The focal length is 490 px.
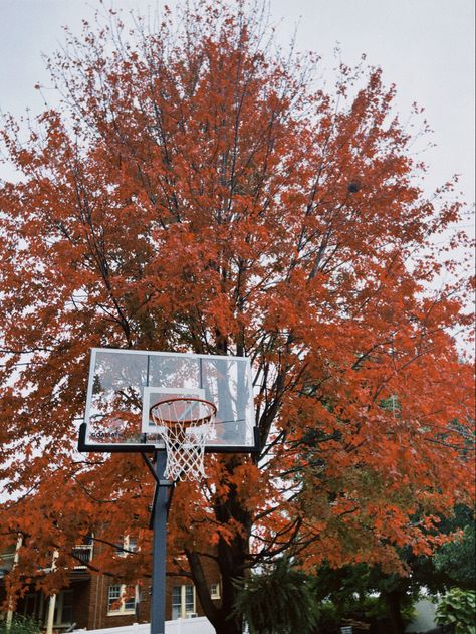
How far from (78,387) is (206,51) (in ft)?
24.5

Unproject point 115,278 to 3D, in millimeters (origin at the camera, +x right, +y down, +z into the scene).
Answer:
(-1813, -567, 7332)

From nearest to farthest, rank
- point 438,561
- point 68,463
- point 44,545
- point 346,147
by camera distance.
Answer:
1. point 44,545
2. point 68,463
3. point 346,147
4. point 438,561

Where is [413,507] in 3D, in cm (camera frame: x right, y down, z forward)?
(272, 296, 766)

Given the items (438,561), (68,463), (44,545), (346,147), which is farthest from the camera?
(438,561)

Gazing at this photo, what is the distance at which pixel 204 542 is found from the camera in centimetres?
737

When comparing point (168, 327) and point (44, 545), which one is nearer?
point (44, 545)

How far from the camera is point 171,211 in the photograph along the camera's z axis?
8.96 metres

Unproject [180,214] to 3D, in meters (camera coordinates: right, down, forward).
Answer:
(-1.03, -1.83, 8.83)

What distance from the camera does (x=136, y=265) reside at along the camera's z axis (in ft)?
27.8

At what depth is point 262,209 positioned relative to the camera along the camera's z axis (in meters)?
8.92

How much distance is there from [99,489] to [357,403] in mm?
4002

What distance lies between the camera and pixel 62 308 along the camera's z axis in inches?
329

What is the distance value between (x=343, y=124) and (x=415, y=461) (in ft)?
22.0

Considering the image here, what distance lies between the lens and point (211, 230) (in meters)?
7.90

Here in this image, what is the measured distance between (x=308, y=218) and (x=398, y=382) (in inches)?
131

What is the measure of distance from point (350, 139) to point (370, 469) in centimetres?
621

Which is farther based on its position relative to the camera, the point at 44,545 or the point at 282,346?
the point at 282,346

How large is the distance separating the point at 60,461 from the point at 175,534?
7.30ft

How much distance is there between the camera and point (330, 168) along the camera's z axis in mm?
9344

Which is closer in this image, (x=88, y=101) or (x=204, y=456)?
(x=204, y=456)

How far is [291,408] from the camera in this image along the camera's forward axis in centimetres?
757

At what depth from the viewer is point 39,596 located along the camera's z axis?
2325cm
